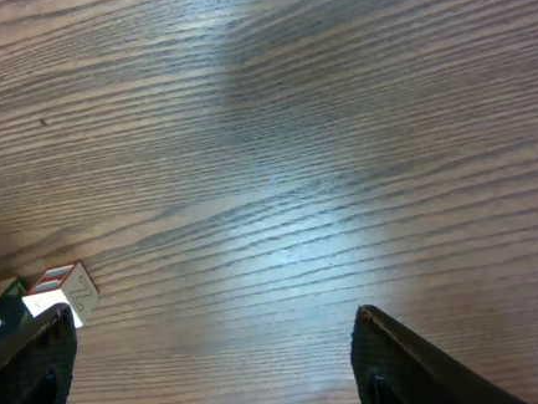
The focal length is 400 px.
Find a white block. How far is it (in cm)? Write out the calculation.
Location: (63, 285)
Opposite edges: (41, 275), (88, 316)
Apparent span = sqrt((88 - 41)^2 + (316 - 275)^2) = 62 px
True span: about 4.2 cm
Distance from the camera = focal length * true span / apparent span = 400 * 4.2 / 62 = 27.1 cm
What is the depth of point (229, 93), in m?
0.206
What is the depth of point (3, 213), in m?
0.262
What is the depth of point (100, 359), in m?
0.310
